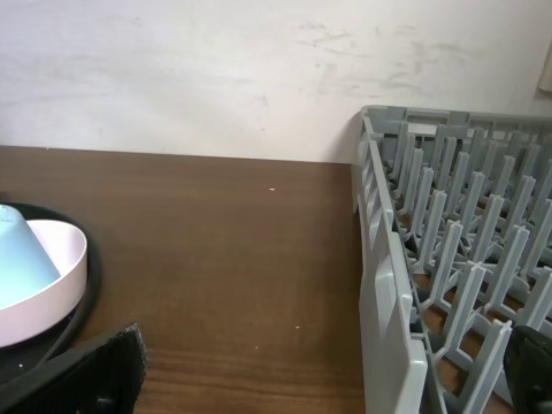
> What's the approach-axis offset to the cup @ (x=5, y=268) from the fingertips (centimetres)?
14.9 cm
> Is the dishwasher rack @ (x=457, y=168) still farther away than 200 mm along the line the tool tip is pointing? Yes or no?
yes
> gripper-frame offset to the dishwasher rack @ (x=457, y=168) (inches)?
6.9 in to the right; 3.4 in down; 15.4 in forward
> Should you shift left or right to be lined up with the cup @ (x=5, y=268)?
left
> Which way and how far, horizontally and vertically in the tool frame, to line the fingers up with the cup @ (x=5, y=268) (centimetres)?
22.6 cm to the left; 8.0 cm down
